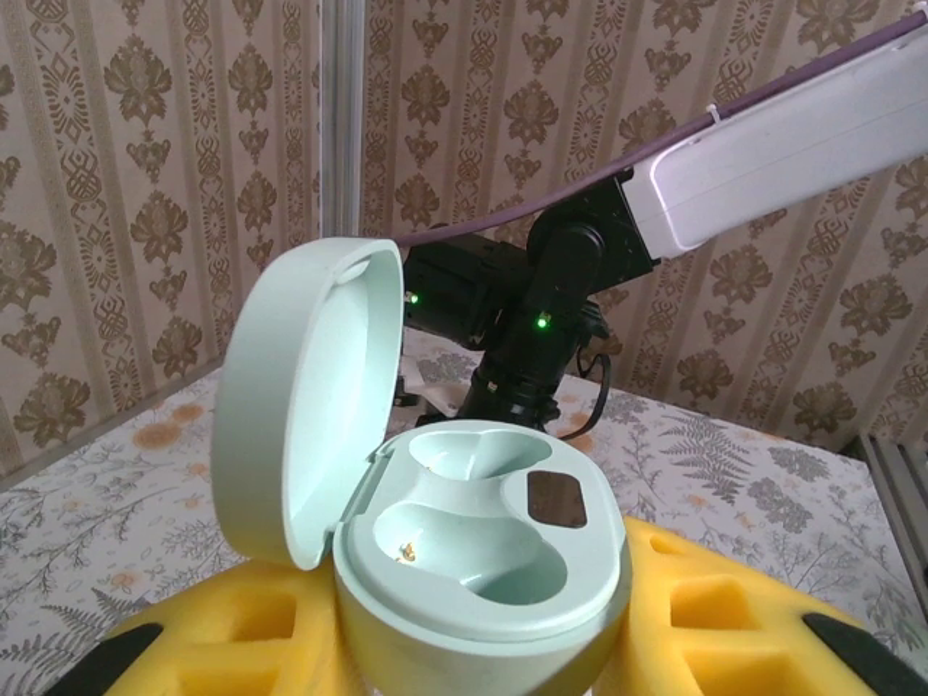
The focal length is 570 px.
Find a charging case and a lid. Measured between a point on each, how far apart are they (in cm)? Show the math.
Charging case: pixel (471, 532), depth ≈ 7.8 cm
Lid: pixel (313, 402), depth ≈ 8.6 cm
Gap in the image plane ≈ 2.9 cm
Depth gap = 8.6 - 7.8 = 0.8 cm
Straight-line distance = √(gap in the image plane² + depth gap²) = √(2.9² + 0.8²) = 3.0 cm
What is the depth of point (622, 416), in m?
0.647
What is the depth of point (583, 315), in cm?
35.9
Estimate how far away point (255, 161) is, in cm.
66.1
